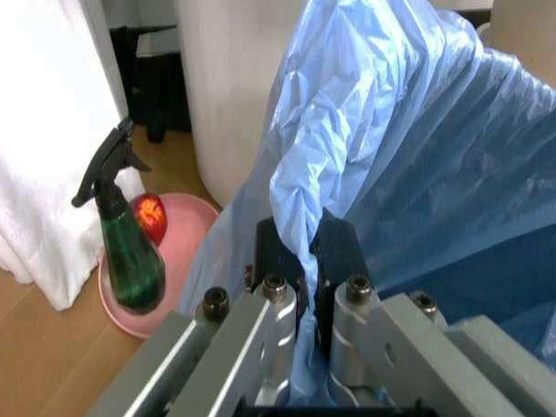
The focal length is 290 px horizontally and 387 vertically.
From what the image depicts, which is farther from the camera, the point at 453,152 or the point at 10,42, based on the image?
the point at 10,42

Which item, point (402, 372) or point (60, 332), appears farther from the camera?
point (60, 332)

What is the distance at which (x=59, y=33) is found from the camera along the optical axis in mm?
331

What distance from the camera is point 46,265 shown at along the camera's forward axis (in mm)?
400

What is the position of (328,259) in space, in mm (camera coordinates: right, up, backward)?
(18, -13, -102)

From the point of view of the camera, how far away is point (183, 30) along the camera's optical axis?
41.5 cm

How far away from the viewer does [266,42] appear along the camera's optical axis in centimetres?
35.6

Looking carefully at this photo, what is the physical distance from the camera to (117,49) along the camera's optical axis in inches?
27.15

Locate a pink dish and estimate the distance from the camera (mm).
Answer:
[183, 228], 539 mm

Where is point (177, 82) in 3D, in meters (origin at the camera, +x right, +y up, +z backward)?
(-0.224, 0.209, -0.645)

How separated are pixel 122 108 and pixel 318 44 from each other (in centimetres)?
42.6

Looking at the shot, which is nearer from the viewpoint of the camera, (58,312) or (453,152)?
(453,152)

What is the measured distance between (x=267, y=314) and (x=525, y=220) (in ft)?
0.672

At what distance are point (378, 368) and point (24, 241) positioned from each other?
1.503 feet

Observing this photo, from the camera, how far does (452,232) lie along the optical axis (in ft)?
0.704

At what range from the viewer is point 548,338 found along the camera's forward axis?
0.188 meters

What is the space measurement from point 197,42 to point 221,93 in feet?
0.195

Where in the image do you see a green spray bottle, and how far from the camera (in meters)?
(128, 251), 0.396 meters

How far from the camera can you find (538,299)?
0.199 m
